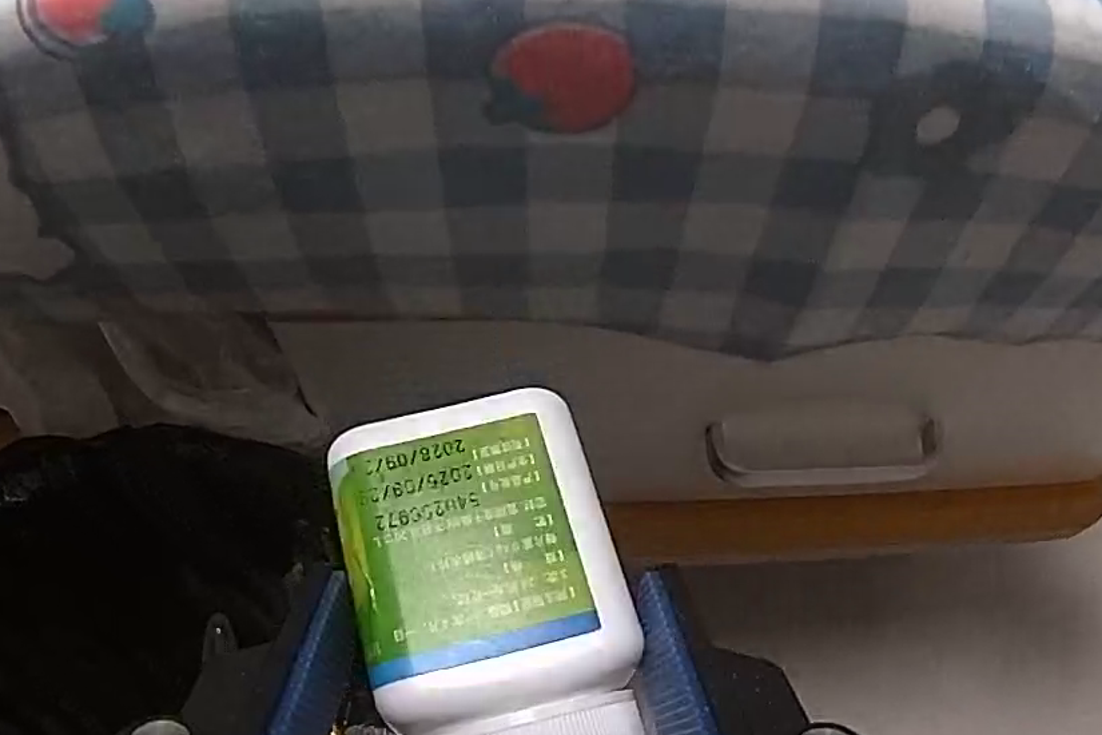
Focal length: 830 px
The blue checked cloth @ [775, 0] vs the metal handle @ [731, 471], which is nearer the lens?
The blue checked cloth.
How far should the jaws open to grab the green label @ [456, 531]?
About 33 mm.
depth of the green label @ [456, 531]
About 118 mm.
